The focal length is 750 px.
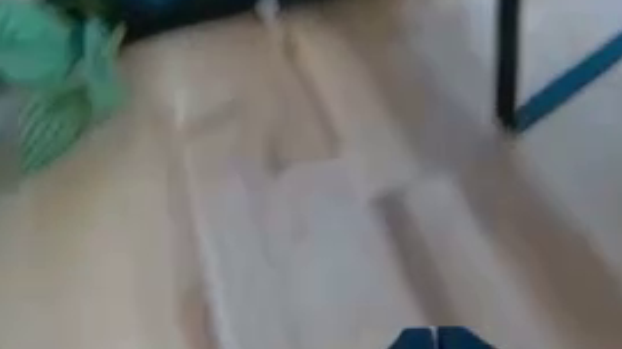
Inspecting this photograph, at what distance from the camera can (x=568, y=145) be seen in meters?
0.384

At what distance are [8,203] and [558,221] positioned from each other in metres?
0.307

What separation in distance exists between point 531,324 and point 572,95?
160 millimetres

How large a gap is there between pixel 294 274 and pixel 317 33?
0.212m

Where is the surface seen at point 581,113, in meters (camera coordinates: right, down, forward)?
(0.149, -0.033, 0.401)

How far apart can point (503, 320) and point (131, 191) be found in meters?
0.224

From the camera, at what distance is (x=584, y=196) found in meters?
0.356

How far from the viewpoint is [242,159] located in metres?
0.431

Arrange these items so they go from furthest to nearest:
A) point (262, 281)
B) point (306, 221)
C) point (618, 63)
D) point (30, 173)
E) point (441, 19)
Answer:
point (441, 19), point (30, 173), point (618, 63), point (306, 221), point (262, 281)

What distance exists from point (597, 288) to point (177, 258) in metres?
0.204

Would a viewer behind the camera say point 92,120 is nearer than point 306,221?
No

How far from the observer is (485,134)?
404 mm

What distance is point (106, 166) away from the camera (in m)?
0.451

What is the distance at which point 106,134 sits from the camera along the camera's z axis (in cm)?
47.5

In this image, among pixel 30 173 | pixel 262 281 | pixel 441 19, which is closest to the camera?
pixel 262 281

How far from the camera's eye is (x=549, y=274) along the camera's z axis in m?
0.326

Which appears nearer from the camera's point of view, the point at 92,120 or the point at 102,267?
the point at 102,267

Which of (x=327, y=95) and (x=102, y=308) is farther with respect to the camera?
(x=327, y=95)

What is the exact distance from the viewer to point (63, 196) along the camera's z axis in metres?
0.439

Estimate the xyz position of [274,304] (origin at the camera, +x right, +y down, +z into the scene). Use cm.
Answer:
(-1.6, 6.1, 34.7)

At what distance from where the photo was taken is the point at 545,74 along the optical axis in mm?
433

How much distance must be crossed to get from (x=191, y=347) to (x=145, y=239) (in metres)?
0.081

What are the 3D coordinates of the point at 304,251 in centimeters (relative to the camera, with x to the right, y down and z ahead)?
(-0.3, 3.8, 36.8)
